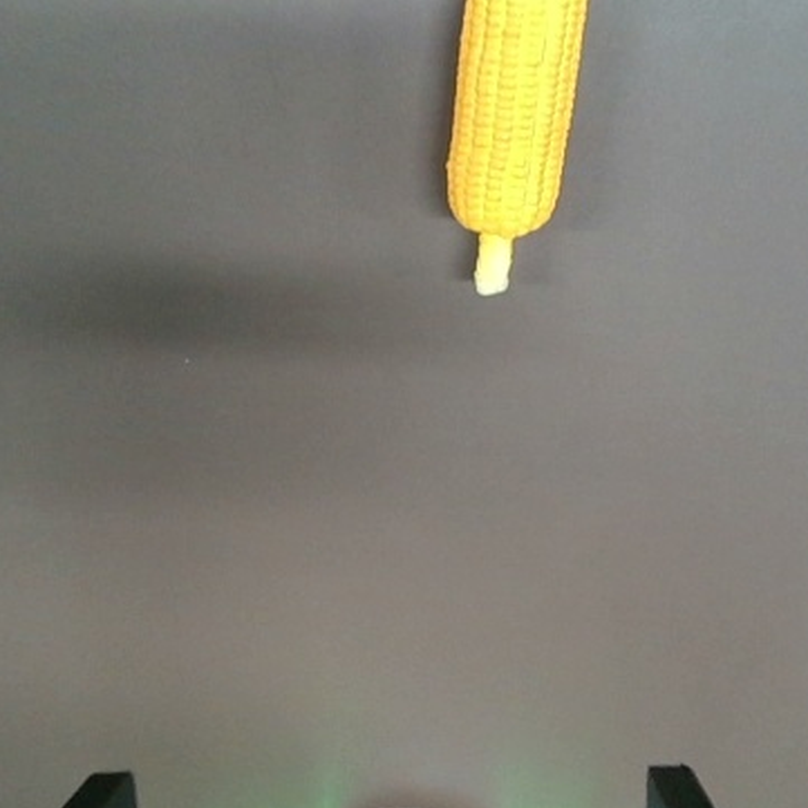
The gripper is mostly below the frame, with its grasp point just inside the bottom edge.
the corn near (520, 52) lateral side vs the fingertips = right
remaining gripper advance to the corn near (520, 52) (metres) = 0.193
